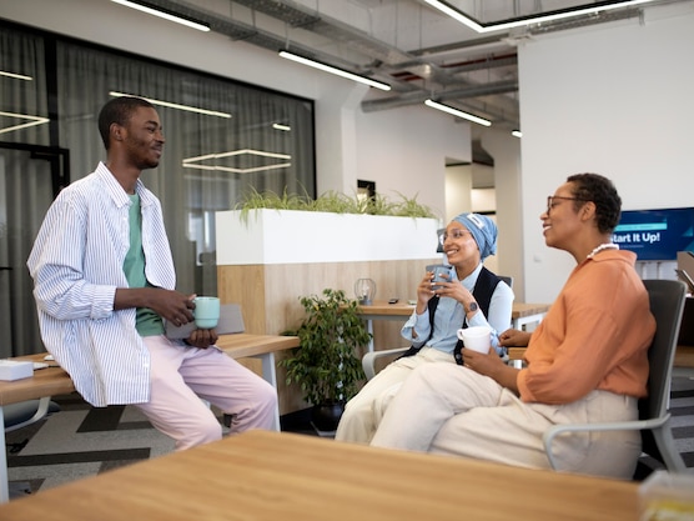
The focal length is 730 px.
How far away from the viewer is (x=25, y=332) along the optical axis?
6.18 m

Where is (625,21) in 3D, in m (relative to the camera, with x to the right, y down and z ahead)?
(2.93, -2.50, 7.70)

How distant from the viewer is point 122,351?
2.20 meters

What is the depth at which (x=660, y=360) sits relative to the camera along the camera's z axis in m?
1.87

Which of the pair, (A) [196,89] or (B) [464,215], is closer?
(B) [464,215]

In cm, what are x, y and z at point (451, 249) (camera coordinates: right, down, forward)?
(43, -5, 305)

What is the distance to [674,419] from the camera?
4.83m

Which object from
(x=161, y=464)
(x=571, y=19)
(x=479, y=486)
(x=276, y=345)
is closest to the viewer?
(x=479, y=486)

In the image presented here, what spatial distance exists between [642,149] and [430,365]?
21.3 feet

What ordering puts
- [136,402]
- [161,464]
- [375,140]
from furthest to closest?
[375,140] > [136,402] > [161,464]

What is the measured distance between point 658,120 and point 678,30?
91 cm

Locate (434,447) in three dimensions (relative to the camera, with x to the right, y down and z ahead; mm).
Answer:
(240, 511, 1993)

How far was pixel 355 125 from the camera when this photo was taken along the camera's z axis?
1006cm

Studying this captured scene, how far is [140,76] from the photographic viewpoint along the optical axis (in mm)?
7510

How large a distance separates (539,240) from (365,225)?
3422mm

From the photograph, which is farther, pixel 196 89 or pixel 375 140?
pixel 375 140

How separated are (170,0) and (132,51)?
3.68 ft

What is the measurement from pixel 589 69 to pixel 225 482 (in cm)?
780

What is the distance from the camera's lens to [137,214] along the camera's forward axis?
8.08 ft

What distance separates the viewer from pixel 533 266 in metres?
8.16

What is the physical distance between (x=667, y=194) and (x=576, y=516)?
7319mm

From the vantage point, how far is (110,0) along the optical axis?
6790 mm

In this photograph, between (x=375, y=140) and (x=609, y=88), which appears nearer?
(x=609, y=88)
